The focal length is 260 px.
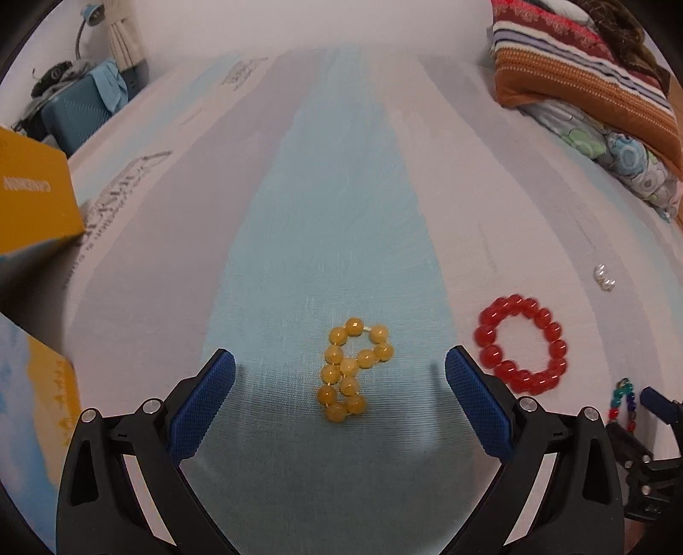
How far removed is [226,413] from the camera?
11.4 cm

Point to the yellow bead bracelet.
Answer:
(352, 369)

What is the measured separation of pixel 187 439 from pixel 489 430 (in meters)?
0.10

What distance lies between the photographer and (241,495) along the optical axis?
9.0 centimetres

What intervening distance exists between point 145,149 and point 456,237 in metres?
0.49

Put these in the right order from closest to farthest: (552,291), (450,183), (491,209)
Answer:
1. (552,291)
2. (491,209)
3. (450,183)

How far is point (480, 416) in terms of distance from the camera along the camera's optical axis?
0.241ft

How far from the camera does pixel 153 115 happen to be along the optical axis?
42.7 cm

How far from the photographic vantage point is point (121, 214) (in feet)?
0.70

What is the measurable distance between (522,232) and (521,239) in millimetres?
12

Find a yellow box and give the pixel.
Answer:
[34, 201]

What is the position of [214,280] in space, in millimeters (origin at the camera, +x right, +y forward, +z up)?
(-83, 162, 0)

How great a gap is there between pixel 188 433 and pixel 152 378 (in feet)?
0.29

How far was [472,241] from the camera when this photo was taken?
0.611ft

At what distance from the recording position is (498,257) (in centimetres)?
17.8

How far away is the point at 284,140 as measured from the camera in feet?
0.94

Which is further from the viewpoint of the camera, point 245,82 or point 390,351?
point 245,82

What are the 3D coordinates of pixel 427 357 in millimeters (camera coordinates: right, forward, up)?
(49, 134, -42)

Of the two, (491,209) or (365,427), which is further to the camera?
(491,209)
